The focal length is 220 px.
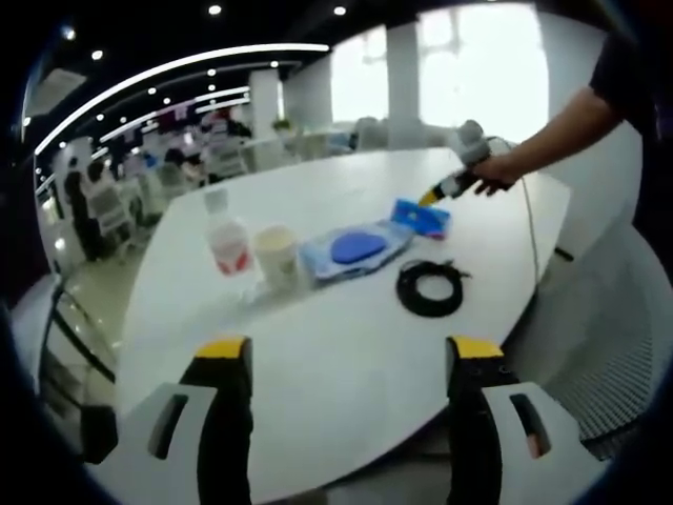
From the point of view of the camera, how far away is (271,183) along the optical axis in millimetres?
840

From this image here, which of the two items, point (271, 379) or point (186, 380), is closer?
point (186, 380)

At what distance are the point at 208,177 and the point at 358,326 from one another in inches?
104.99

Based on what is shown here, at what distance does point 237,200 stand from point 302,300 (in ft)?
1.812

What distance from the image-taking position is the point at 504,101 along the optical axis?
5.077ft

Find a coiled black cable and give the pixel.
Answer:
(430, 288)

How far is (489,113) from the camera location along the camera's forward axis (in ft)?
5.817

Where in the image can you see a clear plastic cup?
(228, 249)

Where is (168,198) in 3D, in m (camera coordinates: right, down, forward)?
(-2.046, -0.566, 1.946)

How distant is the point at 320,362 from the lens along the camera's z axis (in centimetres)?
23.4

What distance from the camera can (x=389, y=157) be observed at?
1.221m

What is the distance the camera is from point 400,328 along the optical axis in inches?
10.70

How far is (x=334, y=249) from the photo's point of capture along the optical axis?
15.92 inches

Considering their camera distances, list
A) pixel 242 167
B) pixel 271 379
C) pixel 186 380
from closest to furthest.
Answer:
1. pixel 186 380
2. pixel 271 379
3. pixel 242 167

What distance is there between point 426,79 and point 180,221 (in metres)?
3.139

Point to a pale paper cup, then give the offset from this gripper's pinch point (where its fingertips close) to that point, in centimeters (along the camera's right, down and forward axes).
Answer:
(277, 255), offset (-9.1, -4.0, 17.4)

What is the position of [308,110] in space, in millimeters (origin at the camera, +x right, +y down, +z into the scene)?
(-934, -3464, 4880)

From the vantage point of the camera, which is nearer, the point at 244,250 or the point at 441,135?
the point at 244,250

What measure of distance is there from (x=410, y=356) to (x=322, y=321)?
0.407ft

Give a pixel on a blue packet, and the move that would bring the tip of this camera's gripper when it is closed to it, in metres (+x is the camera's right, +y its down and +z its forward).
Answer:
(421,216), offset (0.173, -0.120, 0.356)

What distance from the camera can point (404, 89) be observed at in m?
2.540
